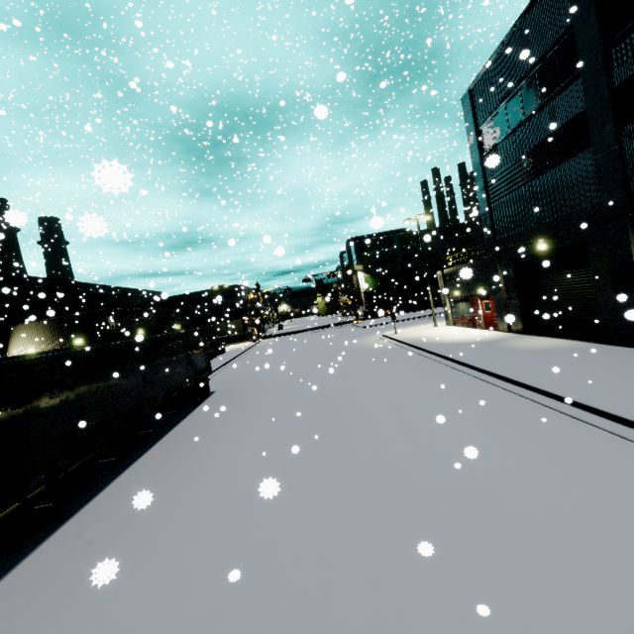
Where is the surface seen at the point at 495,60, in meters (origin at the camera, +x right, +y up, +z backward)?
(9.39, 13.44, -16.64)

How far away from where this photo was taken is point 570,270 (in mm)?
14820

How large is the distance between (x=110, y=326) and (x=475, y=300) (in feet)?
90.0

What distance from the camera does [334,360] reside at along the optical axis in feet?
74.3

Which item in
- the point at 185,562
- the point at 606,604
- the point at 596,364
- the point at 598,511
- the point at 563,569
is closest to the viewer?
the point at 606,604

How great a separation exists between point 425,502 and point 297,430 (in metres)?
5.39

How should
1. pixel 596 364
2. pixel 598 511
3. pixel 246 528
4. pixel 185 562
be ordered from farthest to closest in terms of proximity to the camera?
pixel 596 364, pixel 246 528, pixel 185 562, pixel 598 511

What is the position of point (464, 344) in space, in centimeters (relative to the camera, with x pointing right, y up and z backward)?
(858, -159, -1848)

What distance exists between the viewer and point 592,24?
444 inches

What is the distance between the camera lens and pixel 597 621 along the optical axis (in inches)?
135

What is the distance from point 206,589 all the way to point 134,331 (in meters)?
27.3

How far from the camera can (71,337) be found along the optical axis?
2419 cm

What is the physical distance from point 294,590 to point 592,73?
17.9 m

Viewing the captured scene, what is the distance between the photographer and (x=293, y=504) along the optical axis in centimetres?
649

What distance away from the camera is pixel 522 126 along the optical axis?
15641 mm

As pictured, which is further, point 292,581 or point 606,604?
point 292,581

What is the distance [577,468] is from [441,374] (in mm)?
7966

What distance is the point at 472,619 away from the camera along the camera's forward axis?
3674mm

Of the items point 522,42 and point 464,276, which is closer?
point 464,276

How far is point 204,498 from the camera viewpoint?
7.35 metres

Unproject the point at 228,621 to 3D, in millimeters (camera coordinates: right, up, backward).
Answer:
(-1177, -4043, -4207)

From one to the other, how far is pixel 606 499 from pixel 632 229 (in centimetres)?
1088

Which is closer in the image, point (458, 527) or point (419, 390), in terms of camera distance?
point (458, 527)
